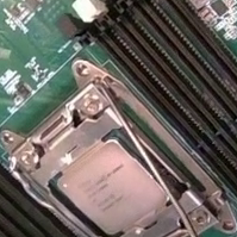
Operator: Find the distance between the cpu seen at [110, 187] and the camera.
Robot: 214 mm.
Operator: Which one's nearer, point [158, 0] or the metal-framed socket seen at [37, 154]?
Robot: Point [158, 0].
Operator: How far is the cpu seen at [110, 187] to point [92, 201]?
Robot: 14 mm.
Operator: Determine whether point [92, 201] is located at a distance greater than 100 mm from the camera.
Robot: Yes.
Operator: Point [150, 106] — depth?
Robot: 197 mm.
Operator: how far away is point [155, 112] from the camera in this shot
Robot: 197 mm.
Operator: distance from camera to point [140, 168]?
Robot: 205 mm.
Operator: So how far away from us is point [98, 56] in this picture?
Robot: 196 mm.
